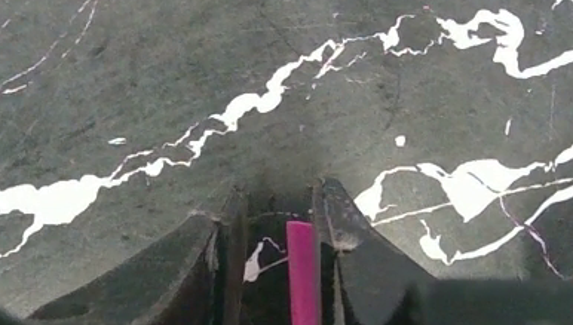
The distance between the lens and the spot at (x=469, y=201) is 16.7 centimetres.
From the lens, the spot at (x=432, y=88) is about 17.1 centimetres away.
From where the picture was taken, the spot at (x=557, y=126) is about 17.0 centimetres away.
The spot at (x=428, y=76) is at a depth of 17.2 centimetres.
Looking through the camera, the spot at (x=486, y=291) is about 3.5 centimetres away.
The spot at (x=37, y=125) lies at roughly 16.9 centimetres from the camera.
